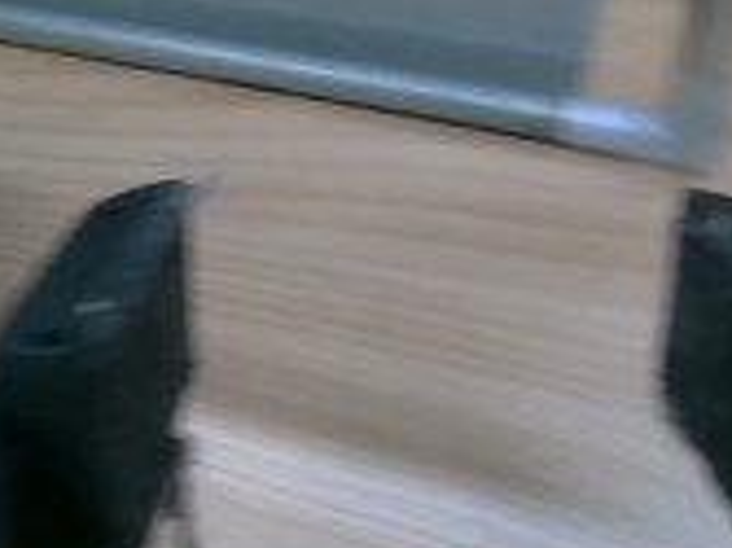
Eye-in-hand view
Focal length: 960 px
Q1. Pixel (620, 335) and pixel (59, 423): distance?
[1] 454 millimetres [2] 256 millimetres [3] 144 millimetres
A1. 3

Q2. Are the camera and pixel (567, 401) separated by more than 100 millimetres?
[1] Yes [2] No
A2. 1

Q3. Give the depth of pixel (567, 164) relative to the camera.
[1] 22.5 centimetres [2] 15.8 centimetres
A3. 1

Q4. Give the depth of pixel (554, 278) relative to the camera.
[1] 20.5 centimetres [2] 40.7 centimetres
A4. 1

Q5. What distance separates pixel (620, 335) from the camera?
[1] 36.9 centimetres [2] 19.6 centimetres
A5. 2

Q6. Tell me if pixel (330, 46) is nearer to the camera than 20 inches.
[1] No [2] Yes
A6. 2

